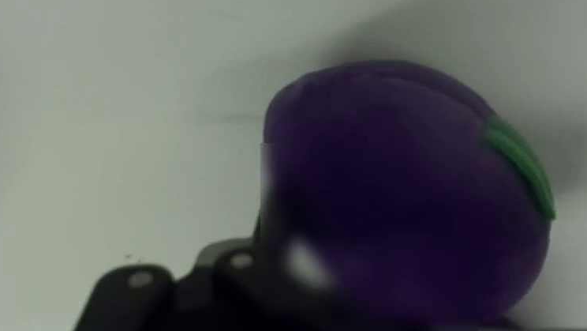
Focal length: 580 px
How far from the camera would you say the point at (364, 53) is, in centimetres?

19.8 centimetres from the camera.

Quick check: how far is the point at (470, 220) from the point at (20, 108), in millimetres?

Close to 194 millimetres.

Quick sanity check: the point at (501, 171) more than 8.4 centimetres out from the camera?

Yes

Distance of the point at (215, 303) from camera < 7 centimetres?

No

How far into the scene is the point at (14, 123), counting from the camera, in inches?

The depth is 9.9 inches.

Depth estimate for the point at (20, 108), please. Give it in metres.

Roughly 0.250 metres from the viewpoint.

